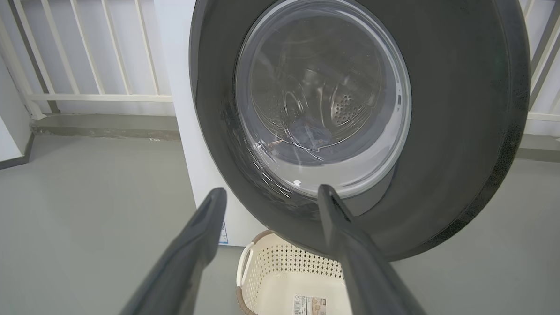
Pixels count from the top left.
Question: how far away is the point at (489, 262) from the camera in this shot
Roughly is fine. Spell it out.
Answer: sixty-one centimetres

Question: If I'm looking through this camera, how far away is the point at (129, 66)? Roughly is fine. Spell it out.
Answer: one hundred seventeen centimetres

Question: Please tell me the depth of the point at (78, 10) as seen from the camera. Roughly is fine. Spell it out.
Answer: one hundred two centimetres

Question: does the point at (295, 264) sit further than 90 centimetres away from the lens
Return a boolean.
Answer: false

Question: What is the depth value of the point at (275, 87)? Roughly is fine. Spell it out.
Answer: forty-five centimetres

